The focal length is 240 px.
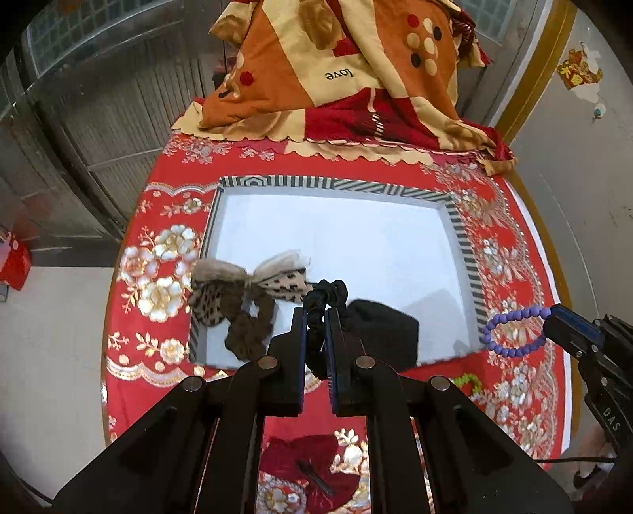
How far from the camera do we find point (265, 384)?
0.07m

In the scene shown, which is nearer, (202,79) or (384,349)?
(384,349)

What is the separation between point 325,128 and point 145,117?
619 millimetres

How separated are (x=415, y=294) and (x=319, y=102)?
14.95 inches

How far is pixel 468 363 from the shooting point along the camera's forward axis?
0.25 m

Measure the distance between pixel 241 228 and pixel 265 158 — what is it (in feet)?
0.46

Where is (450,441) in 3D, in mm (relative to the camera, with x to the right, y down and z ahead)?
(34, 46, 41)

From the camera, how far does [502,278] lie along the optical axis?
1.010 feet

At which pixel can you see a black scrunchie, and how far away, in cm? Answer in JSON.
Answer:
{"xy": [326, 293], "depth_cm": 14.1}

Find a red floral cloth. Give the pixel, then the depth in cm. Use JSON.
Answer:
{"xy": [510, 257], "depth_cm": 32.9}

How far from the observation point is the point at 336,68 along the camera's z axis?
372 mm

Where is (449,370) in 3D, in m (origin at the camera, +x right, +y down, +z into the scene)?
(0.165, 0.136, 0.241)

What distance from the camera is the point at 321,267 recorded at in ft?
0.93

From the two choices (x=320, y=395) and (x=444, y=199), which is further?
(x=444, y=199)

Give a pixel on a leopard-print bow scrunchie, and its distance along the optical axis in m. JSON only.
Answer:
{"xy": [245, 295], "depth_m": 0.240}

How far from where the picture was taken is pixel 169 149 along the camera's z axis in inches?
13.79

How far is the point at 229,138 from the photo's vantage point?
1.234 feet

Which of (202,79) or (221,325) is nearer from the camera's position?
(221,325)

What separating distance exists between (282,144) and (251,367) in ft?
1.25

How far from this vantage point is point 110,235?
0.99 m
